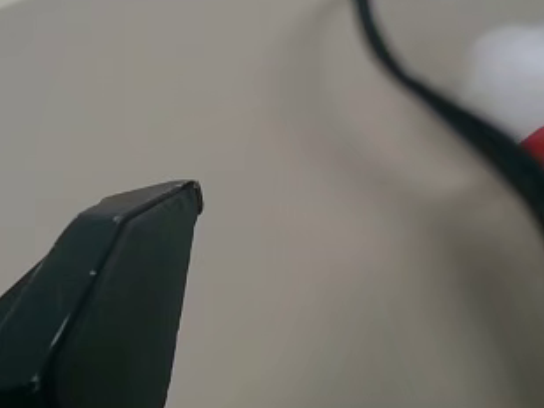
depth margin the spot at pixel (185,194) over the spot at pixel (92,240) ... 24 millimeters
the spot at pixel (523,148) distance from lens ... 164 millimeters
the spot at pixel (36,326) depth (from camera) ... 68 millimeters
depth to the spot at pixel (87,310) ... 69 millimeters
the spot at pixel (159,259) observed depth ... 87 millimeters
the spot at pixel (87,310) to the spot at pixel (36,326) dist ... 4 millimeters
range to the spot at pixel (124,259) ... 77 millimeters
